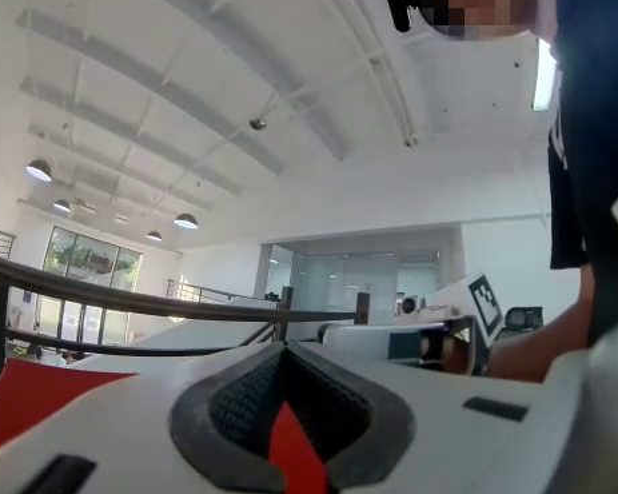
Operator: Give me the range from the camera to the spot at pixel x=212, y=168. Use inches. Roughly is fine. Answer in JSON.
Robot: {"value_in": 171}
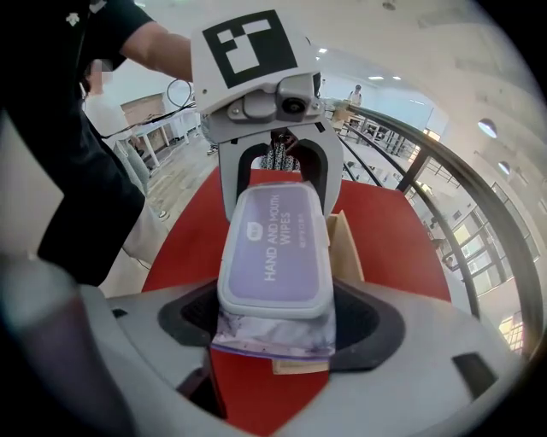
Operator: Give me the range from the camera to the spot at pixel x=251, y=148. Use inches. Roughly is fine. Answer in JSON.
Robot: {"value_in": 5}
